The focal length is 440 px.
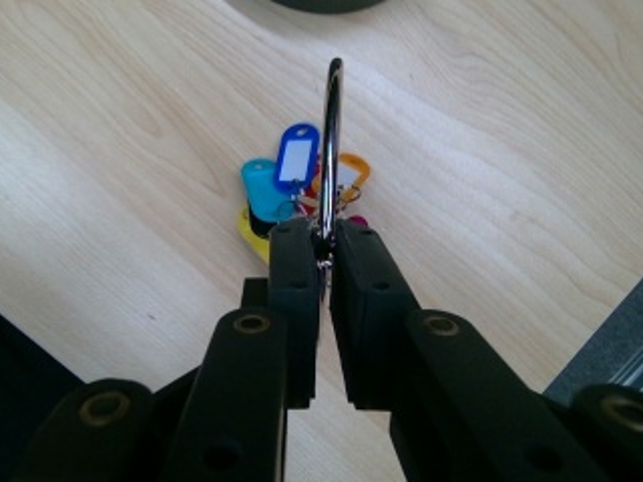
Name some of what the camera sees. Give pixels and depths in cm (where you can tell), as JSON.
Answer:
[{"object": "key tags", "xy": [292, 185], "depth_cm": 23.5}, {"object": "metal ring", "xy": [332, 141]}]

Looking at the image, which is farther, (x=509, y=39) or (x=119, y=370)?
(x=509, y=39)

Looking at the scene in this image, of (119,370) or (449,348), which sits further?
(119,370)

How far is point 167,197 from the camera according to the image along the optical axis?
0.24 meters

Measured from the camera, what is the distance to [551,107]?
0.27m

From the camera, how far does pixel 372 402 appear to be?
83 mm

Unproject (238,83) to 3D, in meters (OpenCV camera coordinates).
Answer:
(-0.047, -0.089, 0.243)

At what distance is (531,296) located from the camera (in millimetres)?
279

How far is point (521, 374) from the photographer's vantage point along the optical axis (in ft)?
0.93

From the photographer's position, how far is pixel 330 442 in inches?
10.44

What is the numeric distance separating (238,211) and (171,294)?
0.199ft

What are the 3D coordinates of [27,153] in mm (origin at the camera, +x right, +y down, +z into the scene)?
(-163, -48, 227)

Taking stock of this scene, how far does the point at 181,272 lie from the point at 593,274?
25.2 centimetres

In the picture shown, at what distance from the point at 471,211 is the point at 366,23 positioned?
12.6 centimetres

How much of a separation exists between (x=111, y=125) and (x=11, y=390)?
0.540 ft

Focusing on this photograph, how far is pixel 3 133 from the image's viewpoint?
0.23m

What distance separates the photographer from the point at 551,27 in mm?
271

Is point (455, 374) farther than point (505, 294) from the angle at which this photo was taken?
No
